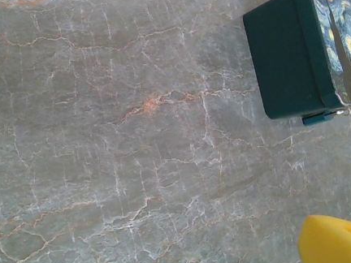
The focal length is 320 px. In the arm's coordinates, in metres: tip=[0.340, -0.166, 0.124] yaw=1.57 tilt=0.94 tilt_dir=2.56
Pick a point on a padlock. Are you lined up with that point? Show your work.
Padlock: at (320, 118)
Where the gripper would land if it went straight down: (23, 220)
Gap right in the picture: about 0.321 m
Gap up in the picture: about 0.102 m
Picture right, in the arm's axes = (cos(yaw), sin(yaw)) = (cos(1.57), sin(1.57)) = (0.001, 1.000)
Picture up, in the arm's axes = (-sin(yaw), cos(yaw)) = (-1.000, 0.001)
Move = gap right * picture right + gap up * picture up = 0.321 * (0.001, 1.000) + 0.102 * (-1.000, 0.001) = (-0.102, 0.321) m
Target = tip + move = (0.340, -0.166) + (-0.102, 0.321) = (0.238, 0.155) m
Length of the move = sqrt((-0.102)^2 + 0.321^2) = 0.337 m
Lined up (within 0.02 m)? 0.337 >= 0.02, so no
